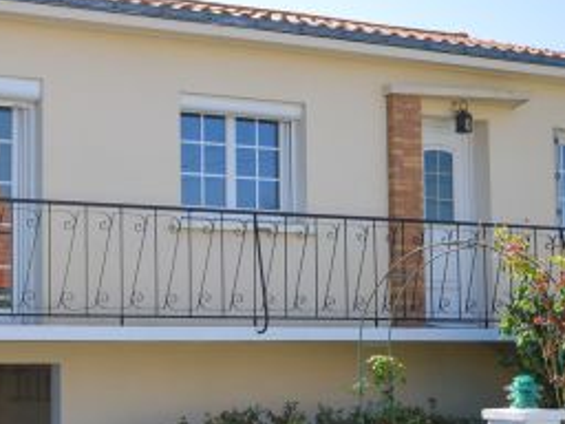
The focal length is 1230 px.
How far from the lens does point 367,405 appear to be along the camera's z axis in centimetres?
1285

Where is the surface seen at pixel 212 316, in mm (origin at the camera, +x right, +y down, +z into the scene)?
(-696, 1049, 12283)

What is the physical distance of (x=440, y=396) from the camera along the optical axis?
44.5ft

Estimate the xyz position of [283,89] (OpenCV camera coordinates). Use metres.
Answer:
(0.00, -1.29, 13.10)

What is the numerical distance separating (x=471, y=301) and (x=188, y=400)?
3648mm

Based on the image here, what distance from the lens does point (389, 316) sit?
511 inches

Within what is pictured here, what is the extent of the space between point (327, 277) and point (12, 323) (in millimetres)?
3452

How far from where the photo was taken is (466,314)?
14.0 meters

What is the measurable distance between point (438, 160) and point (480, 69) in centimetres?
112

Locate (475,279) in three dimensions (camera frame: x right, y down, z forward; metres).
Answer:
(2.15, 0.76, 14.15)

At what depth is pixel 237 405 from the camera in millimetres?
12436

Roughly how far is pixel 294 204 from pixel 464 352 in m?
2.56

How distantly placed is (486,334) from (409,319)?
2.78 feet

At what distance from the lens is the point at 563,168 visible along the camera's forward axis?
50.0 ft

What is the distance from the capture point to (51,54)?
464 inches

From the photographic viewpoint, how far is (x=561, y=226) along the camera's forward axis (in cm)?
1476

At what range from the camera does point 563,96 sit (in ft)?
49.3

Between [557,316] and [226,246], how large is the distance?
3370 millimetres
